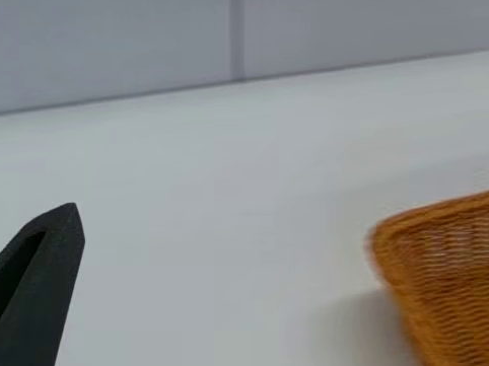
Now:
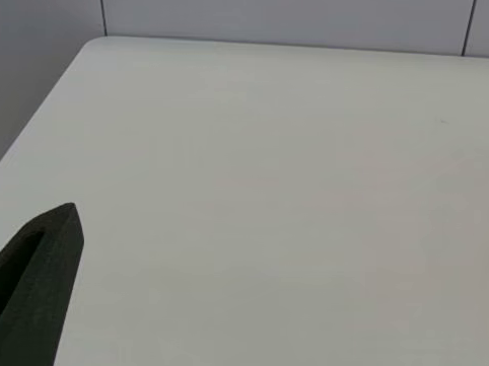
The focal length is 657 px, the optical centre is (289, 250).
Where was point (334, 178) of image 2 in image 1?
[142, 282]
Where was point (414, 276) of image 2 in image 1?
out of view
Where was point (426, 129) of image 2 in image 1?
[218, 194]
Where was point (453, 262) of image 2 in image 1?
[259, 352]
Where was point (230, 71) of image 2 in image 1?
[16, 161]
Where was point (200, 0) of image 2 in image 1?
out of view
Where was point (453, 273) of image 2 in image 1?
[261, 364]
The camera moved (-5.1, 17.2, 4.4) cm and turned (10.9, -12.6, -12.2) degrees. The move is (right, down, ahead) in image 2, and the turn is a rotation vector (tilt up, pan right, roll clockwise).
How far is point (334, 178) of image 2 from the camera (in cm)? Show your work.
In image 1: (142, 282)
Lens distortion: small
With the camera's turn undone = (142, 282) rotated by (-10.9, 12.6, 12.2) degrees = (270, 390)
Disparity in y = 390 - 178 = 212 px
Pixels from centre = 390 - 250 = 140 px
Depth = (focal length · move down - pixels from centre · move ahead) / disparity = (657 · 17.2 - 140 · 4.4) / 212 = (11300.4 - 616) / 212 = 10684.4 / 212 = 50.4 cm
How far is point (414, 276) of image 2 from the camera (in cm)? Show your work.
In image 1: out of view, so can't triangulate
Depth by eye ≈ 43.1 cm
